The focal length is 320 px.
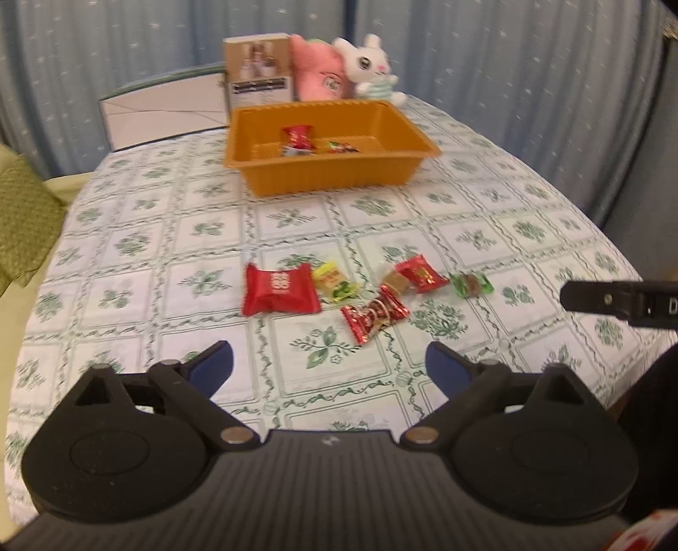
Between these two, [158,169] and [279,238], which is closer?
[279,238]

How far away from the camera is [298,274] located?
270 mm

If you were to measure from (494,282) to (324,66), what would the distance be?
553 millimetres

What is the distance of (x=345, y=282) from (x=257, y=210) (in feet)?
0.532

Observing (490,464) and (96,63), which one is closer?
(490,464)

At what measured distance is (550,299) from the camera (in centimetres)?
27.7

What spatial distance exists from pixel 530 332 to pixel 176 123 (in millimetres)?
673

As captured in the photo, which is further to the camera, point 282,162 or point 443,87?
point 443,87

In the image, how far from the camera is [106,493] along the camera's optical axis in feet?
0.113

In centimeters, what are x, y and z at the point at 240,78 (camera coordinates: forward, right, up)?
(53.2, -17.7, 37.8)

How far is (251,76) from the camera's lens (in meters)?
0.535

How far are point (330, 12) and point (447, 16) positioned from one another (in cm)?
35.5

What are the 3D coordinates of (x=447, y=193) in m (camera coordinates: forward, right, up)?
(0.410, 0.164, 0.104)

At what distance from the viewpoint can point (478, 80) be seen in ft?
2.585

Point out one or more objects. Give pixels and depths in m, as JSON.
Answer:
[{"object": "red foil candy", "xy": [421, 273], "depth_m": 0.279}, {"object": "brown toffee", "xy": [396, 281], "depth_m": 0.279}, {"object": "orange ribbed plastic tray", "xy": [331, 169], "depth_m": 0.369}, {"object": "large red pillow packet", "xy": [279, 289], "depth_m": 0.253}, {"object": "red-and-silver twisted candy", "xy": [373, 317], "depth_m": 0.250}, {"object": "yellow-green sachet", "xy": [334, 281], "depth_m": 0.280}]

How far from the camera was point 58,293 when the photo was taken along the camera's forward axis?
26.4 cm

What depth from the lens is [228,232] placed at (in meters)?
0.342

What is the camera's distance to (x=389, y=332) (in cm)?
25.5
